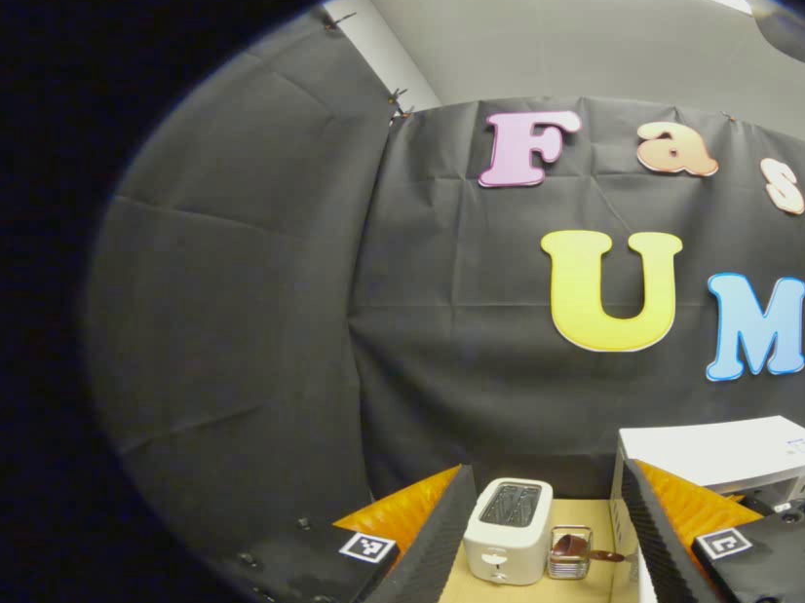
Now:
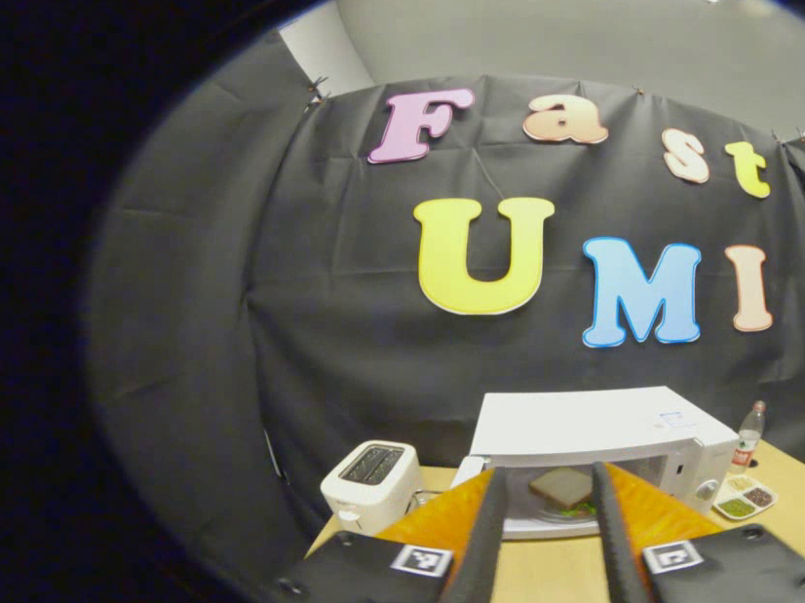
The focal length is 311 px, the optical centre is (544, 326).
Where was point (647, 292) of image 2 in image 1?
[763, 326]
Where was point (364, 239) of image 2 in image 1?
[488, 268]
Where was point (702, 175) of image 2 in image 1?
[799, 206]
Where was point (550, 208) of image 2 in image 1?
[678, 244]
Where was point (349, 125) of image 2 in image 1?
[449, 143]
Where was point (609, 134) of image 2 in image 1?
[718, 166]
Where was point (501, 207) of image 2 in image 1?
[631, 241]
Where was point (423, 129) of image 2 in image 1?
[534, 152]
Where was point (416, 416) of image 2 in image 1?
[541, 451]
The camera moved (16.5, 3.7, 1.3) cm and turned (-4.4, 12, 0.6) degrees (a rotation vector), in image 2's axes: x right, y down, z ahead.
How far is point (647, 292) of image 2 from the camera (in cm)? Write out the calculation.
In image 1: (763, 326)
Lens distortion: too large to triangulate
Depth by eye ≈ 78.6 cm
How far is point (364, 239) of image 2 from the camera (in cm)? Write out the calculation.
In image 1: (488, 268)
Lens distortion: too large to triangulate
Depth by eye ≈ 66.3 cm
